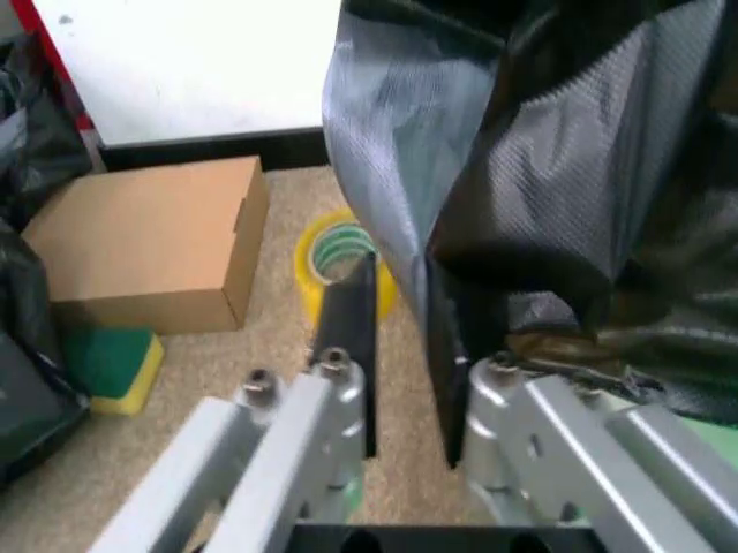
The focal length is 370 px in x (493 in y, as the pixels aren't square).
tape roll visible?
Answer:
yes
